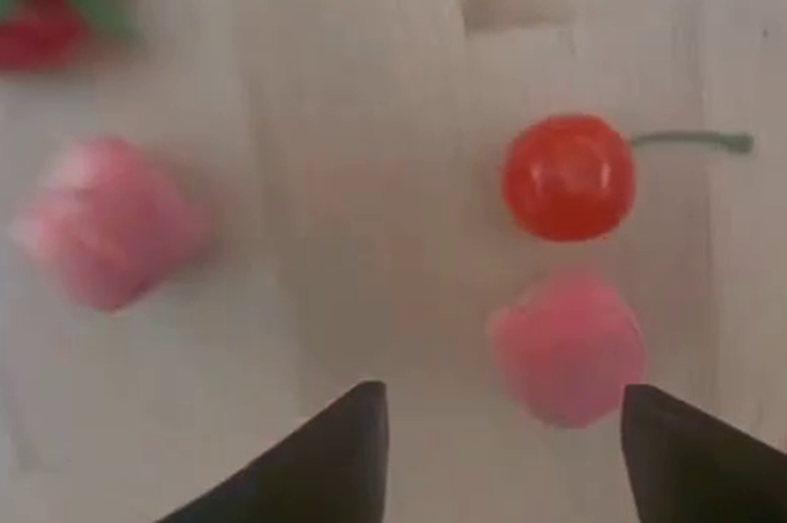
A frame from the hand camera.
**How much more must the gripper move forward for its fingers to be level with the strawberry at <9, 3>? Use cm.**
2.2 cm

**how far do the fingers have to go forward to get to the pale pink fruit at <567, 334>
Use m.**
0.030 m

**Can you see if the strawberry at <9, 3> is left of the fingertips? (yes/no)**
yes

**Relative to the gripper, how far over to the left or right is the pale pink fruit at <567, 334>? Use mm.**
right: 12 mm

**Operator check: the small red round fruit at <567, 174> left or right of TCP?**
right

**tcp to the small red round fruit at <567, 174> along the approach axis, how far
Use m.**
0.027 m

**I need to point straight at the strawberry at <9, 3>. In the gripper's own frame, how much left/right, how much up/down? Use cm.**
left: 8.4 cm, up: 6.5 cm

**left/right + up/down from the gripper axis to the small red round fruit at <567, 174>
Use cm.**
right: 1.0 cm, up: 3.6 cm

